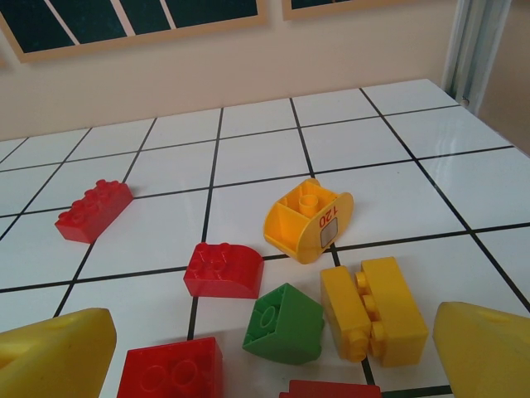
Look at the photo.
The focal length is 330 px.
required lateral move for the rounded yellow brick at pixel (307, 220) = right
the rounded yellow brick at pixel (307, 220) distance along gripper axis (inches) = 4.4
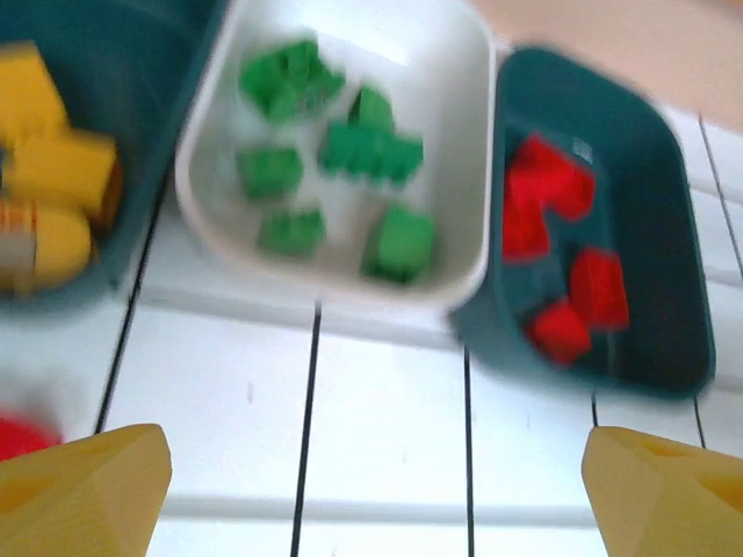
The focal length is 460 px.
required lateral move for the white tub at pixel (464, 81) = right
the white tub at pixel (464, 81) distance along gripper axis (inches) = 11.5
